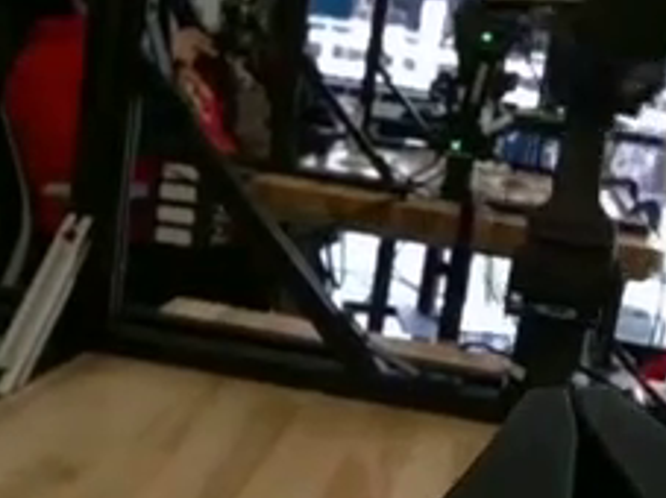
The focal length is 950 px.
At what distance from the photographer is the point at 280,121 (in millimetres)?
2131

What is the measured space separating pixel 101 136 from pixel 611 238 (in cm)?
38.8

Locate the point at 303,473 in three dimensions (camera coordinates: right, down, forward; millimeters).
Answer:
(-16, 141, 604)

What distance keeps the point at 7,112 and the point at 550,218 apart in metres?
1.720

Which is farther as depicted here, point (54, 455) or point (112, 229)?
point (112, 229)

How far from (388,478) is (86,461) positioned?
0.592 feet

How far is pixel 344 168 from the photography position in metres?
2.005

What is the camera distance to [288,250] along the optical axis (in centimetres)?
74.4

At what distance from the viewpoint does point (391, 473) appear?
2.022 feet

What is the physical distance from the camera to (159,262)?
6.385 ft

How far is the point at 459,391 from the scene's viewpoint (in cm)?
72.5

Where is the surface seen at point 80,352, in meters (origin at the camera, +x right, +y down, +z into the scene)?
(-0.188, 0.080, 0.769)

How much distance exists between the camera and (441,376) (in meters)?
0.741

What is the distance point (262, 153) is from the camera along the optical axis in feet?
6.707

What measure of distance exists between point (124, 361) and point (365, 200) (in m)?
0.991

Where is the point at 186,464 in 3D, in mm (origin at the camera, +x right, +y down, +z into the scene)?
(-86, 131, 598)

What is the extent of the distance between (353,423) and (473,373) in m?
0.122

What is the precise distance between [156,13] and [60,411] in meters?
0.309

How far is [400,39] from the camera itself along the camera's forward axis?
376.5 cm
